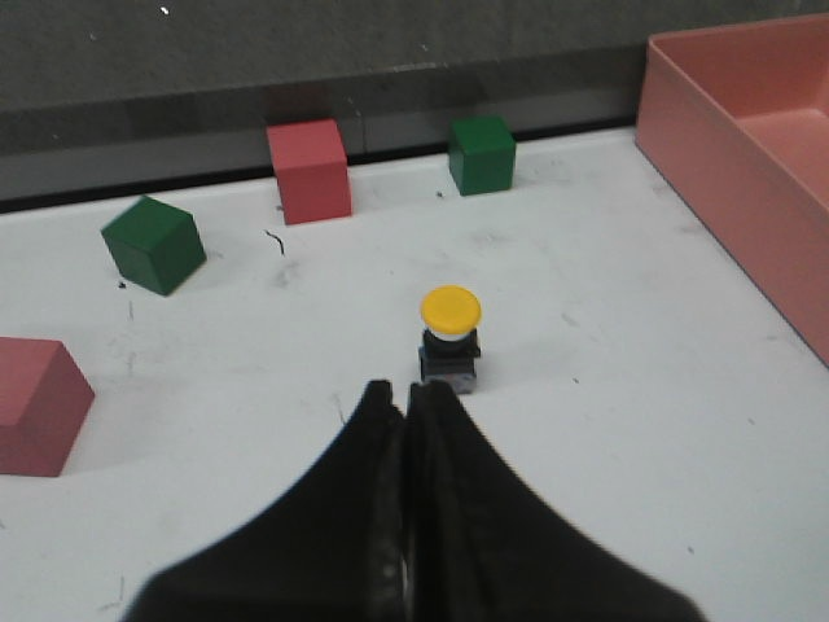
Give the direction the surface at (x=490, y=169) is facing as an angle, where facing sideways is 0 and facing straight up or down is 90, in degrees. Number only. 0
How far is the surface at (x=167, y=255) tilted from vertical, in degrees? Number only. 1
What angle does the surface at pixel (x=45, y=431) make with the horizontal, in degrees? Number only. 90
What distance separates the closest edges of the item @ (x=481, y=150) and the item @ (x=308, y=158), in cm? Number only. 9.5
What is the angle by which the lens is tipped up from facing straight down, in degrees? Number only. 40
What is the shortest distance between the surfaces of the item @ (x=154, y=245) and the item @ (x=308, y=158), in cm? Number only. 7.2
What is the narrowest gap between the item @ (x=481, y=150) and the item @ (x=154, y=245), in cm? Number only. 22.4
